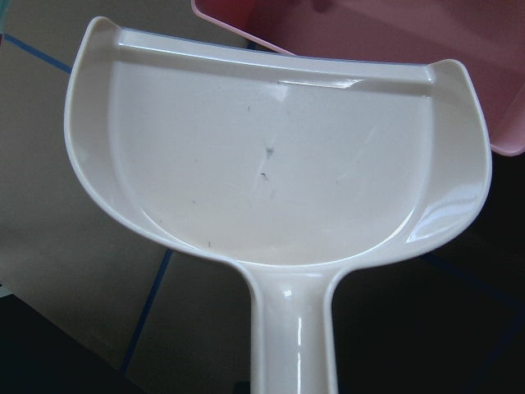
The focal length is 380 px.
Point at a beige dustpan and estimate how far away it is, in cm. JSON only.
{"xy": [271, 173], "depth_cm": 22.8}
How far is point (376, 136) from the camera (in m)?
0.236
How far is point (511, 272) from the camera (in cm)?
39.1
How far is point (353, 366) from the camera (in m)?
0.467
